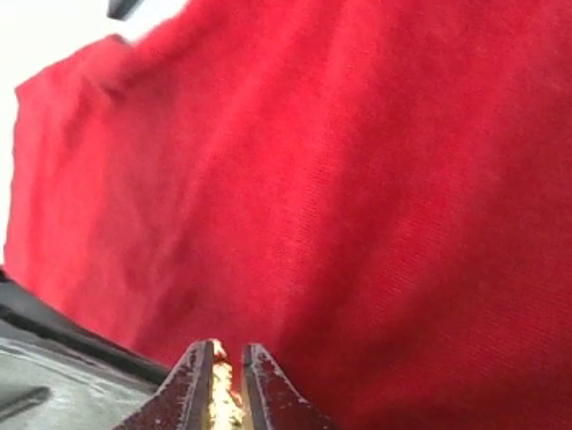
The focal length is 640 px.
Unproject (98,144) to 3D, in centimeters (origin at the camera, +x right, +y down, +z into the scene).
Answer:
(-8.9, -3.3, 30.1)

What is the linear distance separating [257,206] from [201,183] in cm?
3.6

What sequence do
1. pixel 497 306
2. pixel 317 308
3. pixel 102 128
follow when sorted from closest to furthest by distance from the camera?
pixel 497 306 → pixel 317 308 → pixel 102 128

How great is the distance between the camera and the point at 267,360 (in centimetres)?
12.7

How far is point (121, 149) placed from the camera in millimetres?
274

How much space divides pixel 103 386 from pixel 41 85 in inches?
13.24

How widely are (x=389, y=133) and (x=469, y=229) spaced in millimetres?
28

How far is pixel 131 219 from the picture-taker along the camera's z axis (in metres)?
0.257

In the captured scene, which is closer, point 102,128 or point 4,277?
point 4,277

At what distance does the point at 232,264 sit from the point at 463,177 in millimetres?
86

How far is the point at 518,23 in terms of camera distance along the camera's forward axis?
0.353 feet

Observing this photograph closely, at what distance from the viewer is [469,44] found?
4.54 inches

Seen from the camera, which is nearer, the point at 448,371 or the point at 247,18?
the point at 448,371

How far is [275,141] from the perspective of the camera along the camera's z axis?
170mm

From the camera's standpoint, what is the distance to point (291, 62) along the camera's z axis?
0.167 m

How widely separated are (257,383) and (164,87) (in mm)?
151

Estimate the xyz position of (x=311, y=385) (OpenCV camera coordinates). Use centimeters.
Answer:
(0.6, 3.8, 14.0)

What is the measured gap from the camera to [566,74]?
9.9cm

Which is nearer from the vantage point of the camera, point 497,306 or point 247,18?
point 497,306

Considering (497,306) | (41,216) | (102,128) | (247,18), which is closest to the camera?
(497,306)

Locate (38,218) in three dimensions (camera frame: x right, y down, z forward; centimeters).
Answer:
(-15.9, 0.2, 40.0)

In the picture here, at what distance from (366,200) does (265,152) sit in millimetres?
49

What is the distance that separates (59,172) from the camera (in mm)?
364
